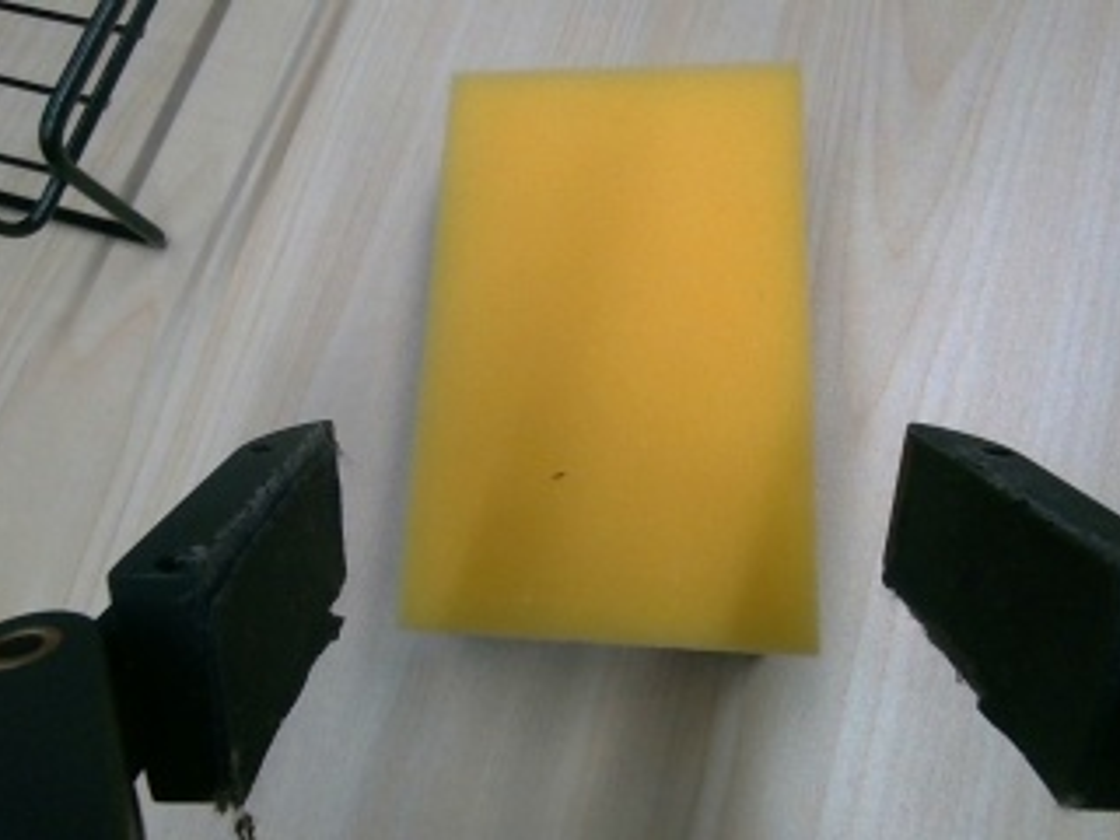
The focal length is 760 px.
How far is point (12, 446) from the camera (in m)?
0.182
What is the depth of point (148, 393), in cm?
18.1
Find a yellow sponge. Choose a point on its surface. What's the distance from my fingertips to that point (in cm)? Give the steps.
Where the fingertips would meet: pixel (614, 470), depth ≈ 11.4 cm
Yellow sponge: pixel (607, 526), depth ≈ 12.7 cm
Ahead = object depth − fingertip depth = 12.7 − 11.4 = 1.3 cm
Right of the fingertips ≈ 0.0 cm
Down from the fingertips ≈ 1.0 cm
Distance = √(ahead² + right² + down²) = √(1.3² + 0.0² + 1.0²) = 1.6 cm
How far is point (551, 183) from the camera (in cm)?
14.4
